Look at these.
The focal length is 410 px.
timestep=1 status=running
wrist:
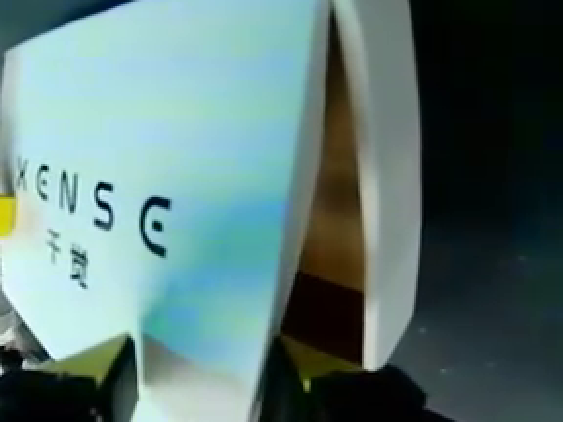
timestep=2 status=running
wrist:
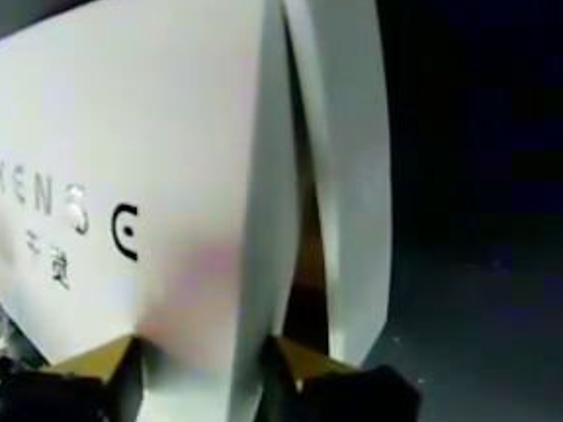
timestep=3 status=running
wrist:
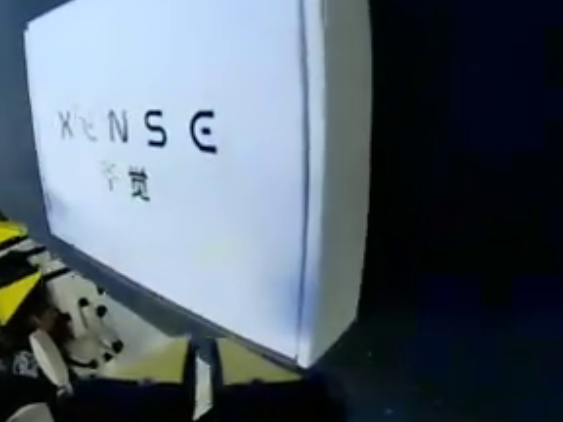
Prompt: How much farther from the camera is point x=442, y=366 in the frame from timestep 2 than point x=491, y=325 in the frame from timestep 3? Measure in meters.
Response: 0.033 m

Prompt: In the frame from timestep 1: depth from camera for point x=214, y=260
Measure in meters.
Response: 0.097 m

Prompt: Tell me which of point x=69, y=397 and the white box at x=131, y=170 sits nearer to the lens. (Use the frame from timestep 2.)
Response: point x=69, y=397

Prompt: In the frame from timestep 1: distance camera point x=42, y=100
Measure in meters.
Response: 0.153 m

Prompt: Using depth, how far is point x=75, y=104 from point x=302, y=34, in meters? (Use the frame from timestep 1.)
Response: 0.097 m

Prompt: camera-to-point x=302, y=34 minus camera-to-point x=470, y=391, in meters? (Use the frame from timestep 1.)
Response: -0.109 m

